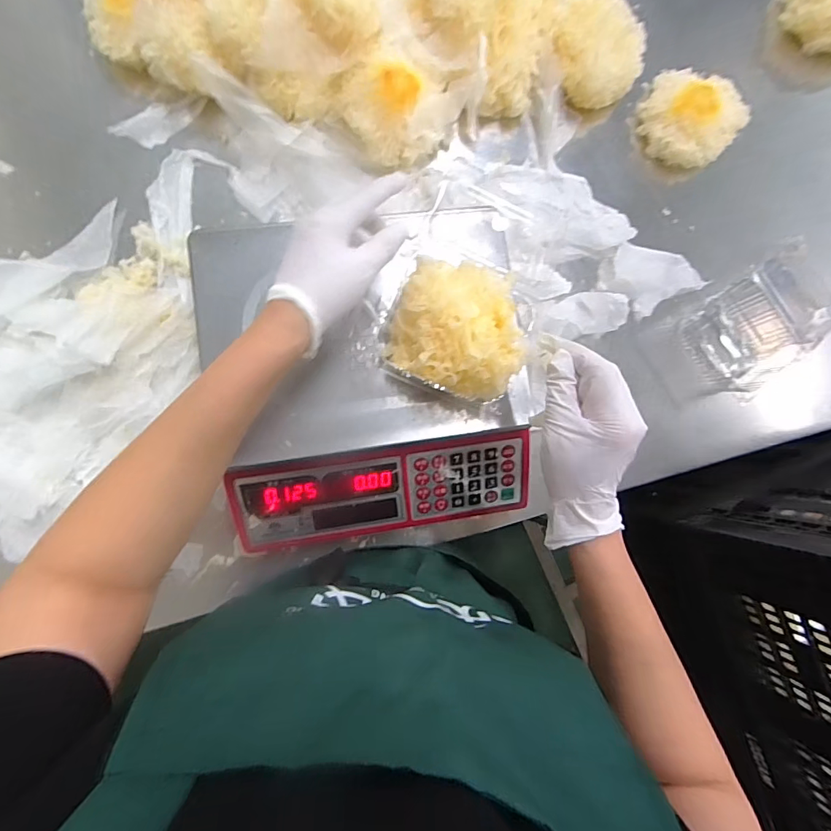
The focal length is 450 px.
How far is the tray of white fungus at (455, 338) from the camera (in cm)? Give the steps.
Endpoints: (464, 261), (464, 400)
Real span ≈ 11.8 cm
Span in the image = 400 - 261 = 139 px
Depth = focal length · real span / span in the image = 450 · 11.8 / 139 = 38.2 cm
